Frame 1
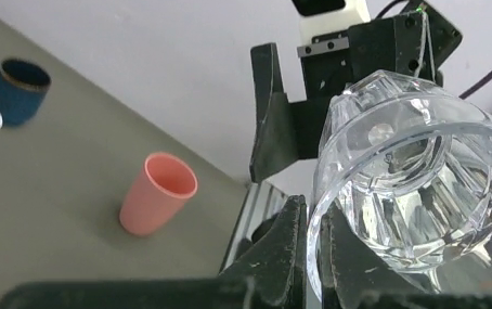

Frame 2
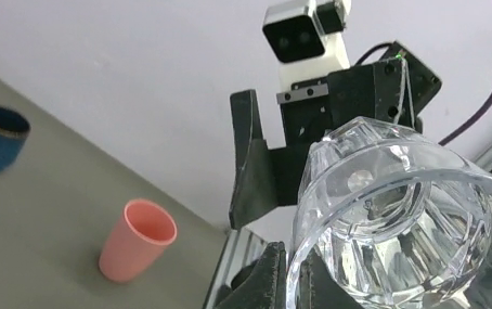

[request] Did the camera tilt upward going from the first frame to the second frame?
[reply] yes
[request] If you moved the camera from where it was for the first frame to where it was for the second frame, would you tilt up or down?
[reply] up
